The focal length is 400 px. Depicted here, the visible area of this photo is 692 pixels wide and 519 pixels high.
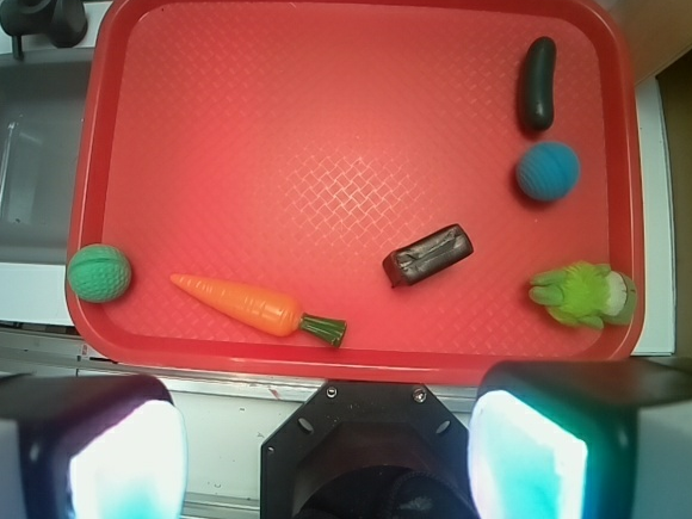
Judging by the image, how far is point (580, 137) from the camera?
0.306 meters

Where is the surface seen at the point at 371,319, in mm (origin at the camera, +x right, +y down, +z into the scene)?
(18, 42, 283)

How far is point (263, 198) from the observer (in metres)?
0.284

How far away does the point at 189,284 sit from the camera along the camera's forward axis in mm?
268

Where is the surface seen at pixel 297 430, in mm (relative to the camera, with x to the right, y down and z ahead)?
(-31, 111, 254)

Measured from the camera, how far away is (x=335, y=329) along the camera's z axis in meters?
0.261

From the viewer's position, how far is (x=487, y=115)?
0.302 meters

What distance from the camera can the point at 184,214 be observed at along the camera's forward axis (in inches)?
10.99

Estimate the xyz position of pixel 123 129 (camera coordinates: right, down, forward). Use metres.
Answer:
(-0.169, -0.099, 0.282)

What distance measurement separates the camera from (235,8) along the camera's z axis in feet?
0.974

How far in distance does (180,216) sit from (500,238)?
235 mm

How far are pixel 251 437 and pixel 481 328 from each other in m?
0.182

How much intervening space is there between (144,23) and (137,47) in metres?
0.022

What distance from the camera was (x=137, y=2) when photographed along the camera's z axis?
0.285m

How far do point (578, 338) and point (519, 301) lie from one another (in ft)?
0.165

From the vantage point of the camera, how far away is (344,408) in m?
0.261

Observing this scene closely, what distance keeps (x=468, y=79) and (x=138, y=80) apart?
0.838 feet

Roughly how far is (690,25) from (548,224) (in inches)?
6.57
